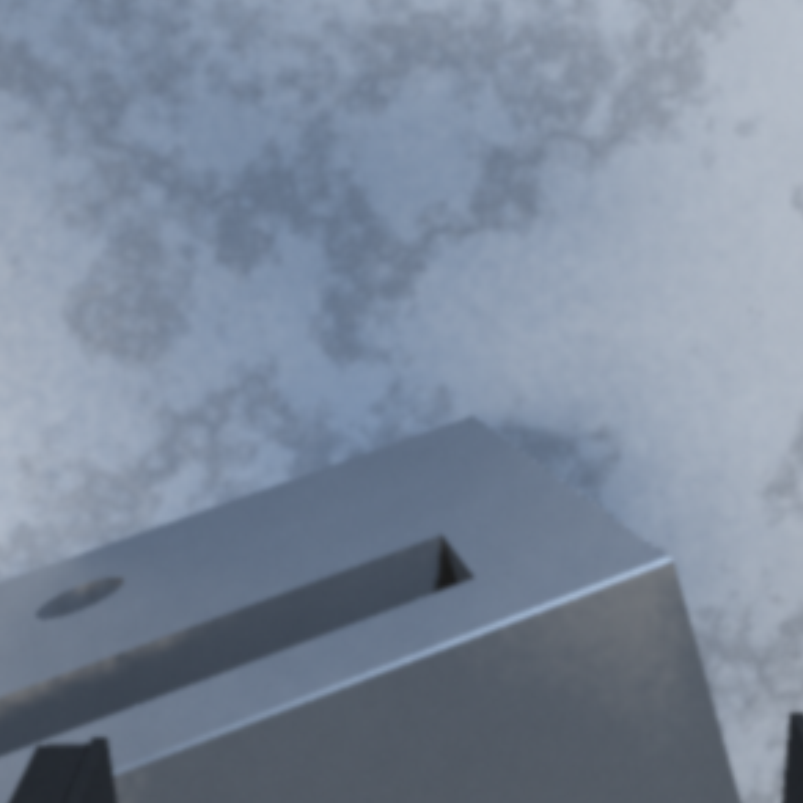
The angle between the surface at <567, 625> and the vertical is 90°.
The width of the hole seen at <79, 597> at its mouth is 1.7 cm.
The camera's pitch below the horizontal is 77°.
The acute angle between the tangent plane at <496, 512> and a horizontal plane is 90°.
